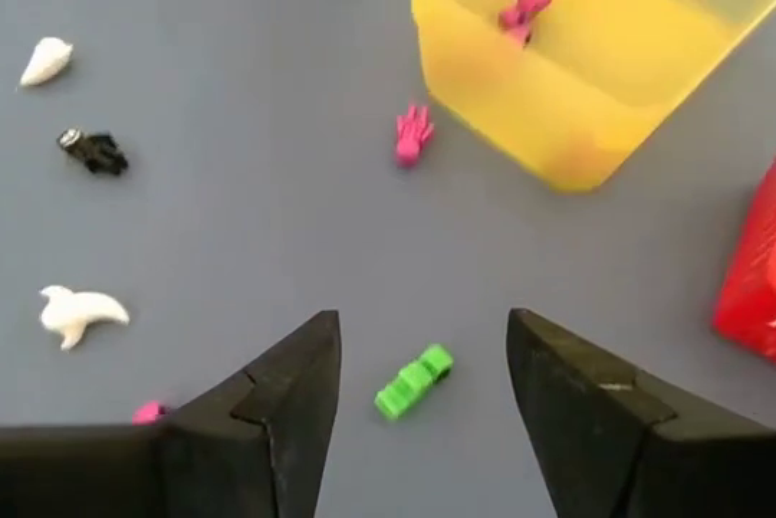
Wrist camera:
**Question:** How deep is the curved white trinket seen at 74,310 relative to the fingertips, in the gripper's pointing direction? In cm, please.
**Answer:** 7.9

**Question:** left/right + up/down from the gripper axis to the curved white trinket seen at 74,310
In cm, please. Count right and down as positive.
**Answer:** -14.1, 3.3

